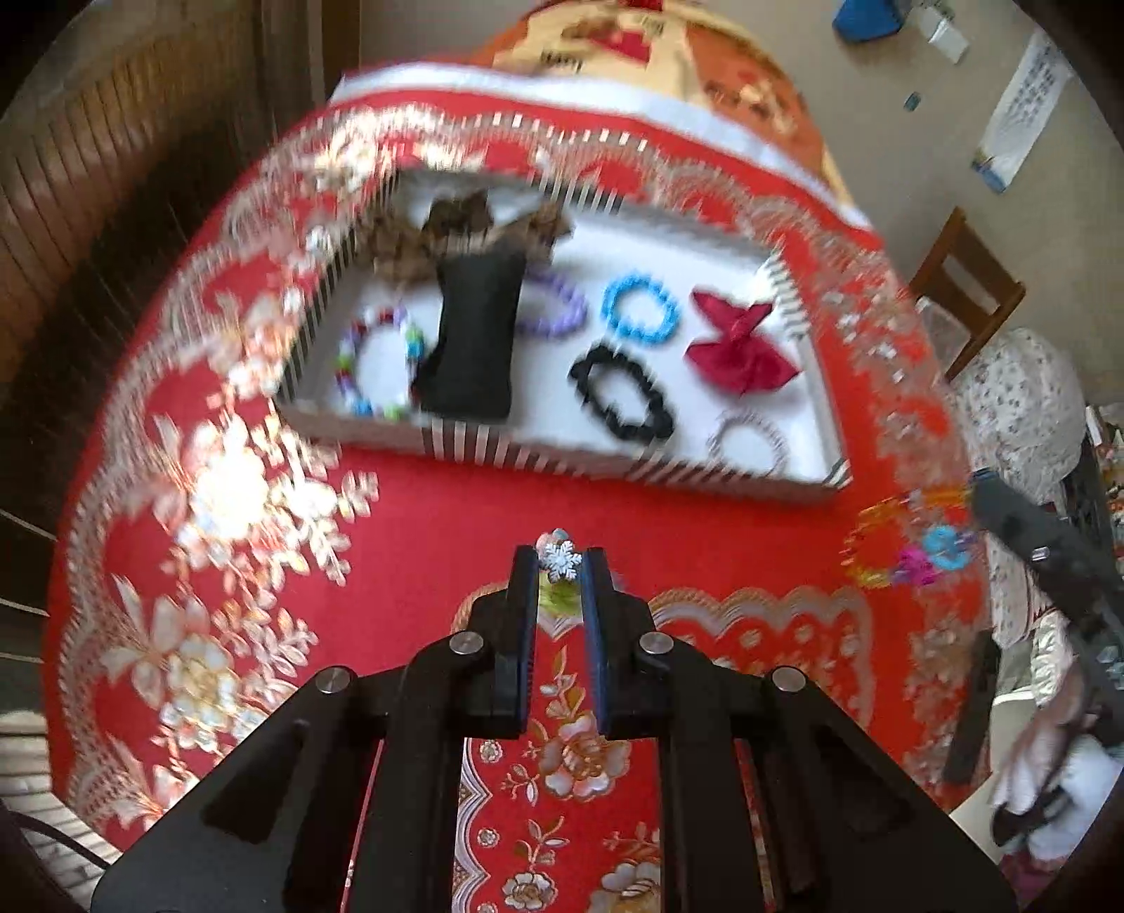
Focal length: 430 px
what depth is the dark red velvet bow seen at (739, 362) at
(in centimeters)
around 26.3 centimeters
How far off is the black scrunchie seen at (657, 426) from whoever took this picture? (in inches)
around 9.3 inches
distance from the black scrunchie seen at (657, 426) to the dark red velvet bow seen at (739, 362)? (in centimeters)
around 8.3 centimeters
